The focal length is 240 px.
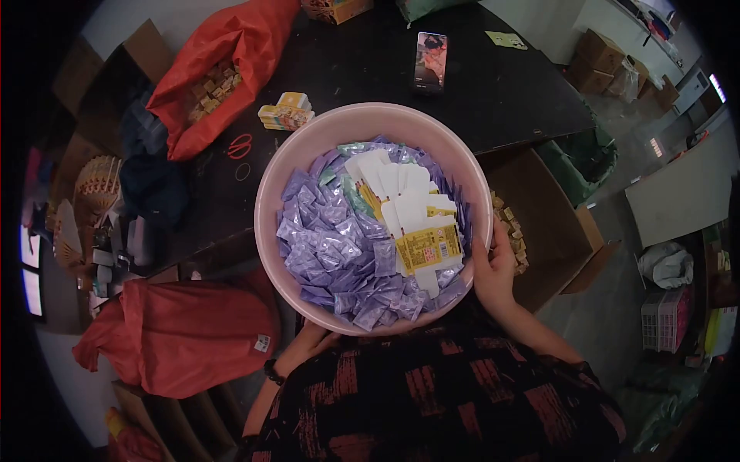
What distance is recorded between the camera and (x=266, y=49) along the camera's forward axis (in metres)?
0.480

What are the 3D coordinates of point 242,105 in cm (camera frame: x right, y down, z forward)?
(-39.2, -34.1, 49.4)

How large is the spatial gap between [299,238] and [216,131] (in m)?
0.460

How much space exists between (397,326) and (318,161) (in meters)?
0.300

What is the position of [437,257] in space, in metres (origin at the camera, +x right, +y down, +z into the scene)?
(0.073, 0.038, 0.333)

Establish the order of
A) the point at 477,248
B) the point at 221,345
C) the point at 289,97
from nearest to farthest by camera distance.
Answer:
the point at 477,248 → the point at 289,97 → the point at 221,345

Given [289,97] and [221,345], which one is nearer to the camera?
[289,97]

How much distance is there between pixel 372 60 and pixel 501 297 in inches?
25.70

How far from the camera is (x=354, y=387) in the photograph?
19.1 cm

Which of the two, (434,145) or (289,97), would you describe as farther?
(289,97)

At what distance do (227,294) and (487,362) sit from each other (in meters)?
0.827

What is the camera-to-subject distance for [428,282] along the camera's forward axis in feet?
1.114

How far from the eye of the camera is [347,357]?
237 mm

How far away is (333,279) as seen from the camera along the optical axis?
0.330 m

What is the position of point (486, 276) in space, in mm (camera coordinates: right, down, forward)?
(139, 63, 303)

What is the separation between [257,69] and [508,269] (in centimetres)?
76.7

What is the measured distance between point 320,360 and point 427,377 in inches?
5.36

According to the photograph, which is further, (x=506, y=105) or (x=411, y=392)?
(x=506, y=105)

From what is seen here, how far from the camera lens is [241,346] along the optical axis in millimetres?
662

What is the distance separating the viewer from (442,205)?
1.116ft

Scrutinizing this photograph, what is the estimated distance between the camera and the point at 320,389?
0.194 metres

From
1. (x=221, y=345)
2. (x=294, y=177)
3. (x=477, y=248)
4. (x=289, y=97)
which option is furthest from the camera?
(x=221, y=345)

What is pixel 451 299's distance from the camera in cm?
31.9
